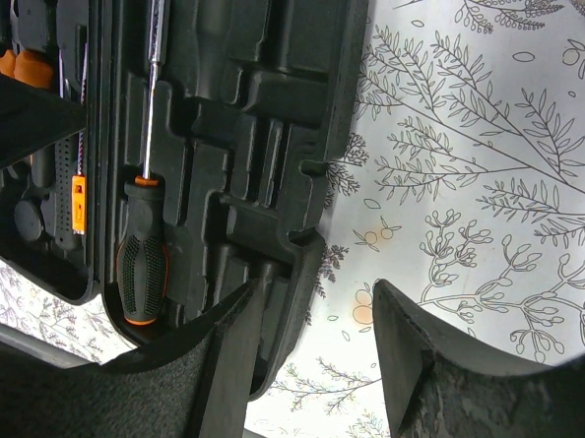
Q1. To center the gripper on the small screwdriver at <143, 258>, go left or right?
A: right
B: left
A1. B: left

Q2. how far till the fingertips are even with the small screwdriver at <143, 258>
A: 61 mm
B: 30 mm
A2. A: 61 mm

